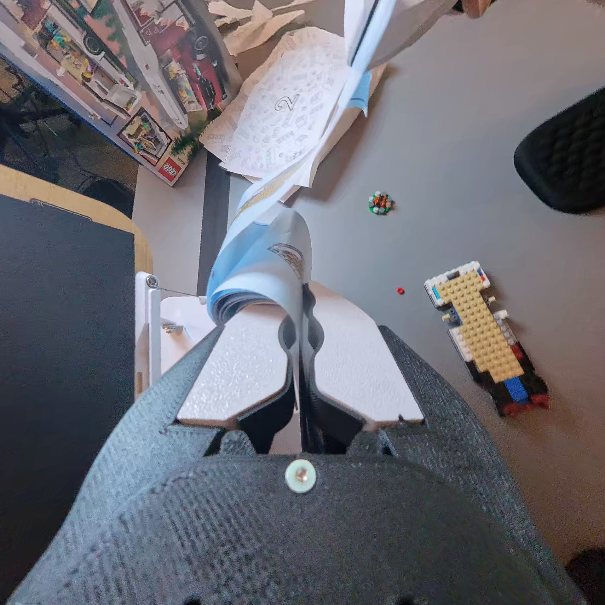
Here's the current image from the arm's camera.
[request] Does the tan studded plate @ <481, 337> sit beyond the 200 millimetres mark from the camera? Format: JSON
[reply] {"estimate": true}
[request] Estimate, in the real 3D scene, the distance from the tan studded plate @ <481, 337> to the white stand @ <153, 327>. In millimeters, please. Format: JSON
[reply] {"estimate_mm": 359}
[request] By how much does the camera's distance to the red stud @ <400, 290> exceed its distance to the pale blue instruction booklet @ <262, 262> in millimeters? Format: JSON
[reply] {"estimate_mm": 233}
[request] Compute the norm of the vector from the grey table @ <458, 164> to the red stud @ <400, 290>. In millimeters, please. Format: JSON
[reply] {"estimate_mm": 194}
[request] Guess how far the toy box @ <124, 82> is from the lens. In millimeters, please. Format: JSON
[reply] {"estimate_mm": 318}
